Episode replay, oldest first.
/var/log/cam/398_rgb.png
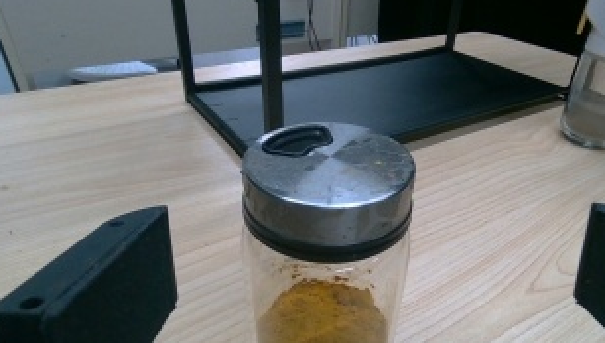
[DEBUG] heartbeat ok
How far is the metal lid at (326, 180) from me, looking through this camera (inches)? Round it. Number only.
6
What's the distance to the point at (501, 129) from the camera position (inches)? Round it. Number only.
19
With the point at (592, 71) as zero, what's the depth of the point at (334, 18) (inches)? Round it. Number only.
57
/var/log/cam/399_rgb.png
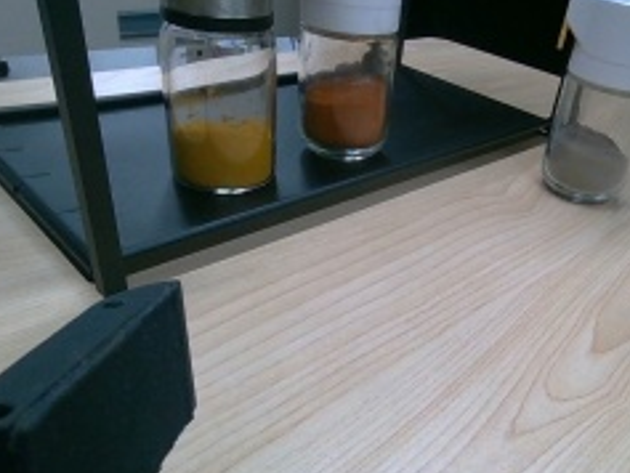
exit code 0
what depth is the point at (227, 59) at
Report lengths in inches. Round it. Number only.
14
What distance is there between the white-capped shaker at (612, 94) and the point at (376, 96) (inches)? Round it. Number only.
7
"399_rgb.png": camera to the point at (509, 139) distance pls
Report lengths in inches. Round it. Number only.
20
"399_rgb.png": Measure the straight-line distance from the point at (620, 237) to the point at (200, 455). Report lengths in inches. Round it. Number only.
13
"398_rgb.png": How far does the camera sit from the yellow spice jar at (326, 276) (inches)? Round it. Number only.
6
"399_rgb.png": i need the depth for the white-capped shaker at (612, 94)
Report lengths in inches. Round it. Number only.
16
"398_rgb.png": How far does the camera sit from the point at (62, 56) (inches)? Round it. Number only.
57
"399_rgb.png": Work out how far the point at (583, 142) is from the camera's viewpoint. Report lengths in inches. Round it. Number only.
16
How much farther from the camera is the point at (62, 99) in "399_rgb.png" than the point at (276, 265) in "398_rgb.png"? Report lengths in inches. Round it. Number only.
4
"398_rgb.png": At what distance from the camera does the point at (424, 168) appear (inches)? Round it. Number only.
16
